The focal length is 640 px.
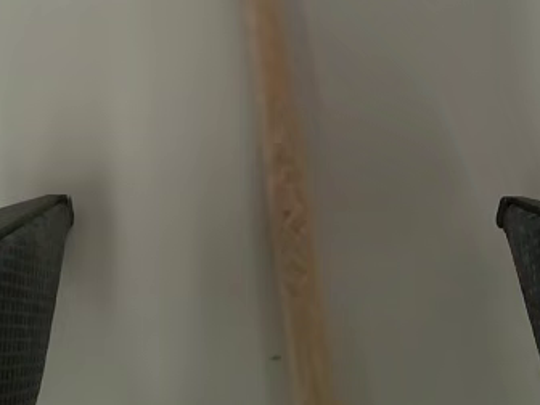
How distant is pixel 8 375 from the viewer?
73 mm

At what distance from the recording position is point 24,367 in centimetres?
7.8

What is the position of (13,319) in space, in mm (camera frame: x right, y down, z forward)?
(-31, 14, 75)

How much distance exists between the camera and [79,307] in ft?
0.327

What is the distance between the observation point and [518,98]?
118 mm

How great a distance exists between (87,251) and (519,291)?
70mm

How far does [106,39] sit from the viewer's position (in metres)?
0.105

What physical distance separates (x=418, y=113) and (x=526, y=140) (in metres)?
0.020

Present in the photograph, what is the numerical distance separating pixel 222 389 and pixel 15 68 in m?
0.062

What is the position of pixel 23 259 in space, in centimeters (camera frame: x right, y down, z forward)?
(-3.1, 0.7, 7.8)

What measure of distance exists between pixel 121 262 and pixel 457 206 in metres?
0.057

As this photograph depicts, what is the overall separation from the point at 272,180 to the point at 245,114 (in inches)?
0.47

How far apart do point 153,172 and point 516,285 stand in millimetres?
62

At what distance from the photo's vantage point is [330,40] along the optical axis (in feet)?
0.360

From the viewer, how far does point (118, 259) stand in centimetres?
10.1

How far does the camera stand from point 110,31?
0.345ft

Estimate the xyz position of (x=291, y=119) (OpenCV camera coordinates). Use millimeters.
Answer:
(3, -14, 106)

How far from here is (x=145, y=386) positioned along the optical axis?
0.099m
